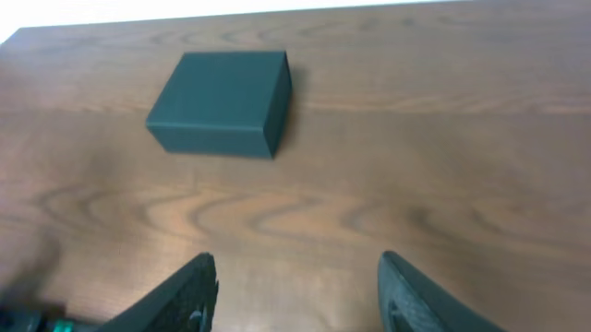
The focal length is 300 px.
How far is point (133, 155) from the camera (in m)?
0.552
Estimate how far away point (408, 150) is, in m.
0.476
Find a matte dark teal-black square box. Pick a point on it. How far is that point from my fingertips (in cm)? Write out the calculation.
Where the fingertips would meet: pixel (292, 274), depth ≈ 9.5 cm
Matte dark teal-black square box: pixel (218, 114), depth ≈ 46.2 cm
Ahead = object depth - fingertip depth = 46.2 - 9.5 = 36.7 cm
Right of the fingertips ≈ -11.4 cm
Down from the fingertips ≈ -11.2 cm
Straight-line distance = √(ahead² + right² + down²) = √(36.7² + (-11.4)² + (-11.2)²) = 40.0 cm
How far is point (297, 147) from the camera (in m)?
0.510
